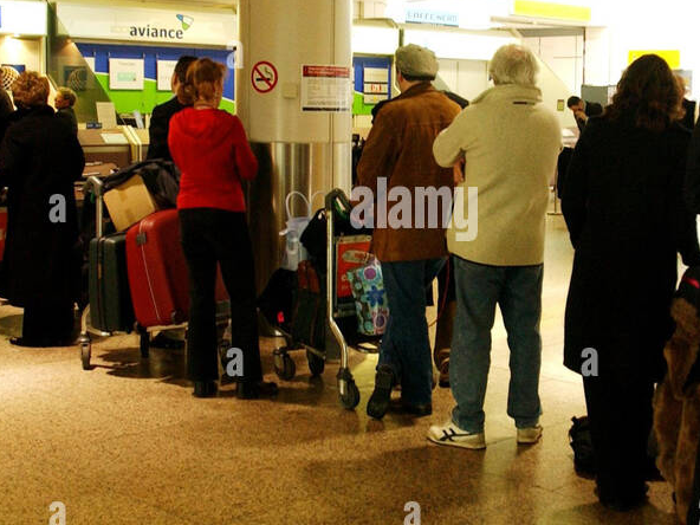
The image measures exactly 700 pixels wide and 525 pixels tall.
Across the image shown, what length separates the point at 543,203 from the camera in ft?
16.4

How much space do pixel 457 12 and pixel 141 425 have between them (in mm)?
21298

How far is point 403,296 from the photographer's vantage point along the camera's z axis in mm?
5686

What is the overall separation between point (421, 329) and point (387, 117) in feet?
3.35

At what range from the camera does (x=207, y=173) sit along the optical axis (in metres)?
6.10

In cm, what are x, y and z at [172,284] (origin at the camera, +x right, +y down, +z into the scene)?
(-98, 12, 673)

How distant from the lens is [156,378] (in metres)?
6.72

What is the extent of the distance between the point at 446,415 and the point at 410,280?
73 cm

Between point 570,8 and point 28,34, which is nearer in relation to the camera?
point 28,34

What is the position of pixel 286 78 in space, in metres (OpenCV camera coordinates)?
(-0.37, -1.07, 7.07)

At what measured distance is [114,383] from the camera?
6.59 m

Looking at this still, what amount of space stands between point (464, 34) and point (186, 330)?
15523 mm

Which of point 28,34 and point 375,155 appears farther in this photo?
point 28,34

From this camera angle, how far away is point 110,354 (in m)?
7.41

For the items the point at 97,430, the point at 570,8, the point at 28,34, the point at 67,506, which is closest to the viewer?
the point at 67,506

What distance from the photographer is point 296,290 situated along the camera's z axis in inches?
257

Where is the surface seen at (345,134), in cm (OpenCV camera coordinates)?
(-2, -78, 732)

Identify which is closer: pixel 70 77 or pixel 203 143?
pixel 203 143

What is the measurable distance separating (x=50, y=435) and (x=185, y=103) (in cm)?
223

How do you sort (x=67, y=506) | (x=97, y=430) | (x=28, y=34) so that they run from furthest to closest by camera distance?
1. (x=28, y=34)
2. (x=97, y=430)
3. (x=67, y=506)

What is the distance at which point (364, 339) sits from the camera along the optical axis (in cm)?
631

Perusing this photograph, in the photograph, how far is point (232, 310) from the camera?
625 centimetres

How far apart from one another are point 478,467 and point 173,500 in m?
1.27
